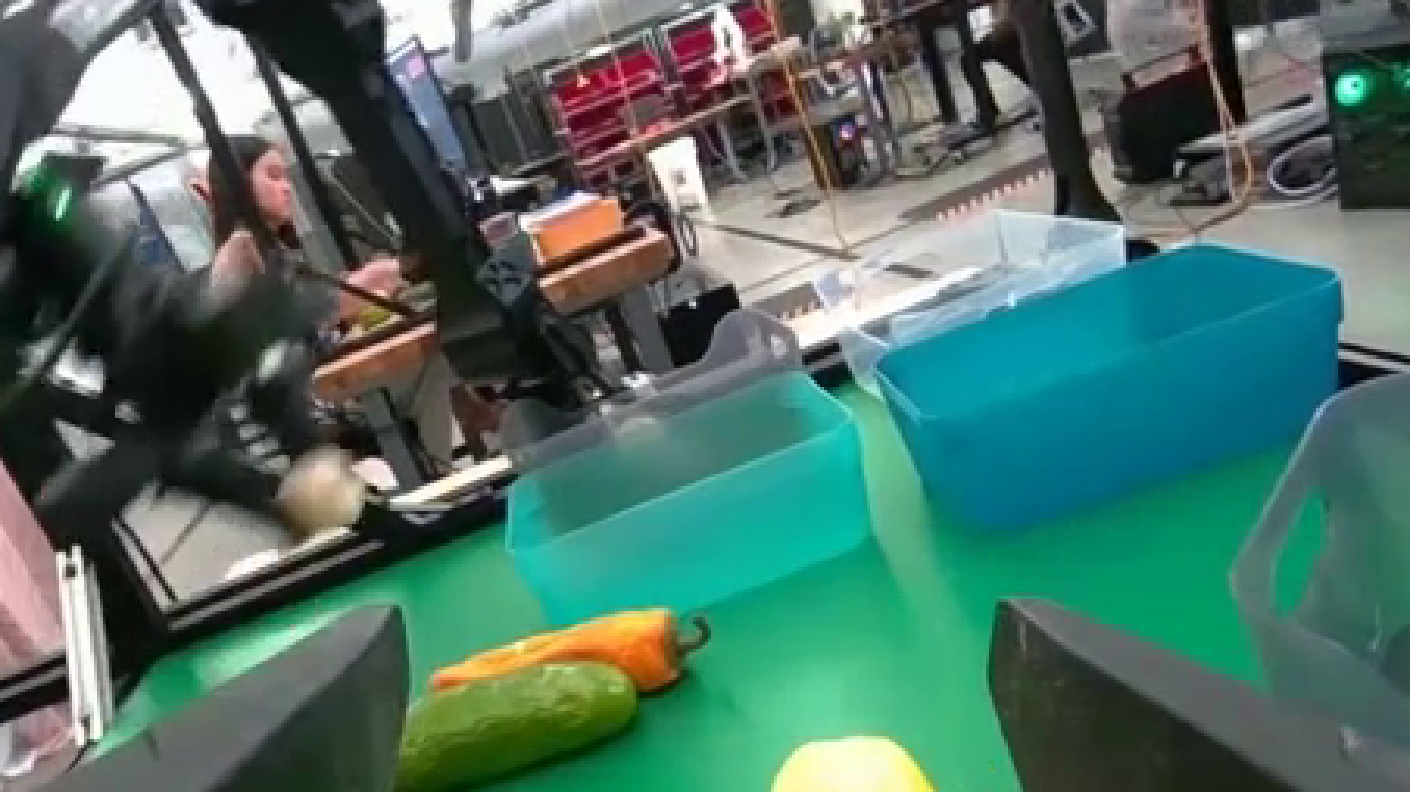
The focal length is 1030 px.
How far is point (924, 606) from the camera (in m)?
0.50
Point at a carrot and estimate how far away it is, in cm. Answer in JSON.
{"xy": [628, 640], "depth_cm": 48.0}
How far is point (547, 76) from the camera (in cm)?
446.4
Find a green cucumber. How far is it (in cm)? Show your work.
Location: (510, 721)
Opposite edges: (492, 678), (521, 767)
Span in the image = √((521 - 492)² + (767 - 678)²) = 94 px
Actual span ≈ 4.2 cm
Depth = focal length × actual span / span in the image = 1030 × 4.2 / 94 = 46.0 cm
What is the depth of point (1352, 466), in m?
0.34
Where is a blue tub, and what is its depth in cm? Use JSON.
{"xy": [1133, 378], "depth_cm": 47.8}
